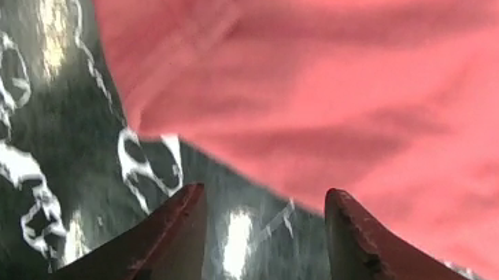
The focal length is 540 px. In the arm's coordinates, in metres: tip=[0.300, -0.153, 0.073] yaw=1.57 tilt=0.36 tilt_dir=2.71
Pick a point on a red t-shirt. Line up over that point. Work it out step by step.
Red t-shirt: pixel (427, 7)
Spot straight below the gripper: (245, 116)
Gap right in the picture ≈ 0.061 m
Gap up in the picture ≈ 0.039 m
Picture right, in the arm's axes = (cos(yaw), sin(yaw)) = (cos(1.57), sin(1.57)) = (0.001, 1.000)
Picture up, in the arm's axes = (-sin(yaw), cos(yaw)) = (-1.000, 0.001)
Move = gap right × picture right + gap up × picture up = 0.061 × (0.001, 1.000) + 0.039 × (-1.000, 0.001) = (-0.039, 0.061) m
Goal = tip + move = (0.300, -0.153) + (-0.039, 0.061) = (0.261, -0.092) m
Distance to move = √((-0.039)² + 0.061²) = 0.072 m
Lined up already (within 0.02 m)? 0.072 ≥ 0.02, so no
